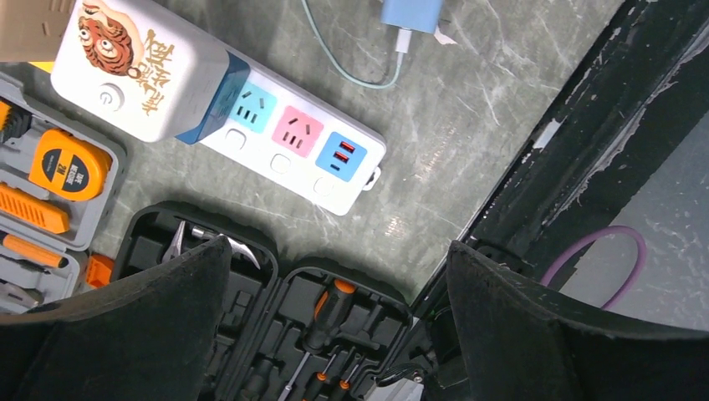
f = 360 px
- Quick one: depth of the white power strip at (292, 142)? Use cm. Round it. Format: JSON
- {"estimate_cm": 30}
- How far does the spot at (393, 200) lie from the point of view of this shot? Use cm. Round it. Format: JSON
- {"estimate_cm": 36}
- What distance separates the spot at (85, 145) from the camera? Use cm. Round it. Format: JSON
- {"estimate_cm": 31}
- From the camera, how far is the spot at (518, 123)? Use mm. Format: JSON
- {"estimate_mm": 325}
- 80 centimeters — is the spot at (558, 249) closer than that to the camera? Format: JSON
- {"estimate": true}
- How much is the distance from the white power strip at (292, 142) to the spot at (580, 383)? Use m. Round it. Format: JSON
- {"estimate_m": 0.27}
